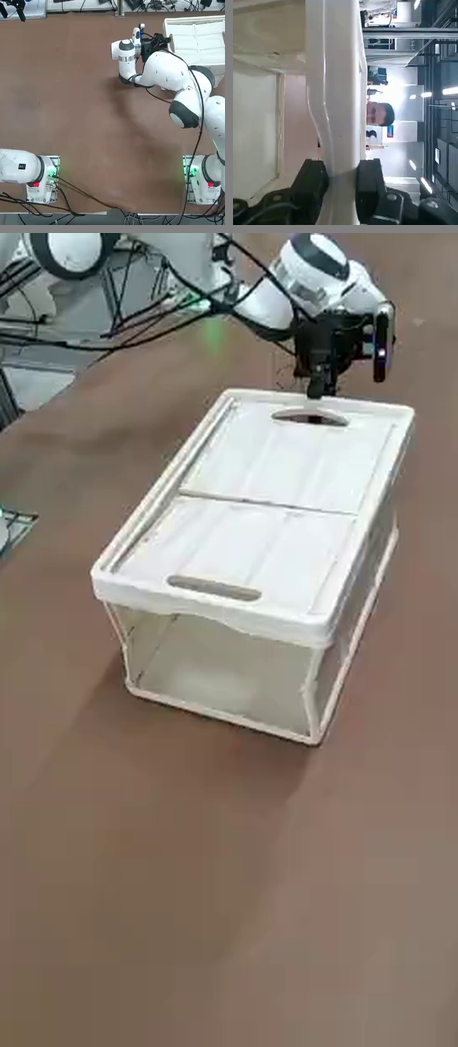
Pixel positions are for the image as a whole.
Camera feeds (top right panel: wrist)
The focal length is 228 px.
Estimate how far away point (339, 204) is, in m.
0.127
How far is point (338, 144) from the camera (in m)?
0.122
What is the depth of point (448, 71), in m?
6.058
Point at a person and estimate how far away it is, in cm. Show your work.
Location: (380, 113)
Opposite edges: (380, 103), (380, 126)
Apparent size = 126 − 103 = 23 px
True size ≈ 16.2 cm
Distance from the camera = focal length × true size / apparent size = 228 × 16.2 / 23 = 160.6 cm
